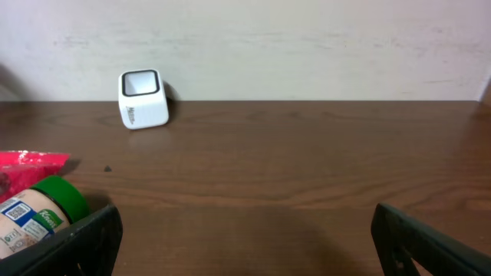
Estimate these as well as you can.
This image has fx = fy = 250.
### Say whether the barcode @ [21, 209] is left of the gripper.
yes

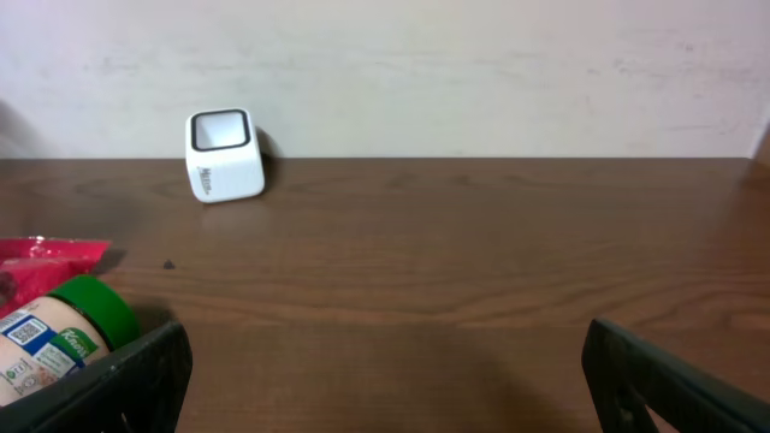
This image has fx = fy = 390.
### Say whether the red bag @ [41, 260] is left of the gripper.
yes

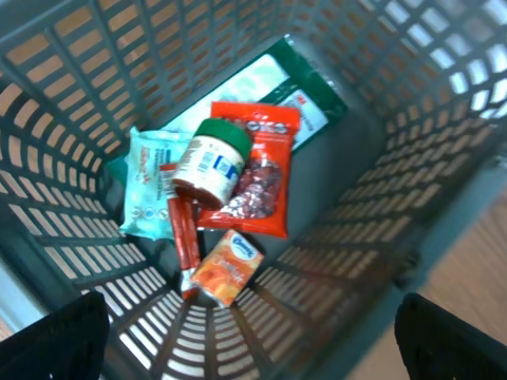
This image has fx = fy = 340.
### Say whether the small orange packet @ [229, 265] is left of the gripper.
yes

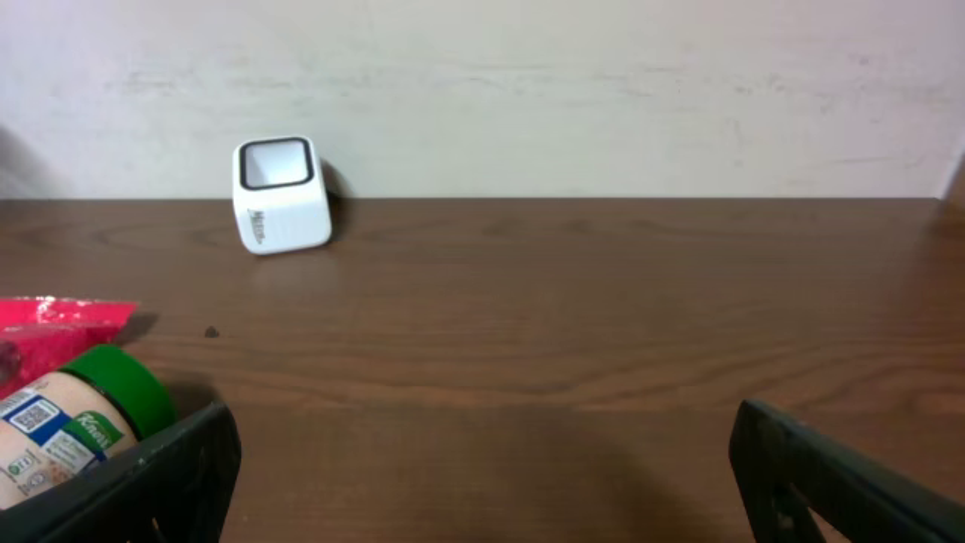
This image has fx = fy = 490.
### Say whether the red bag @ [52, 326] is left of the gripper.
yes

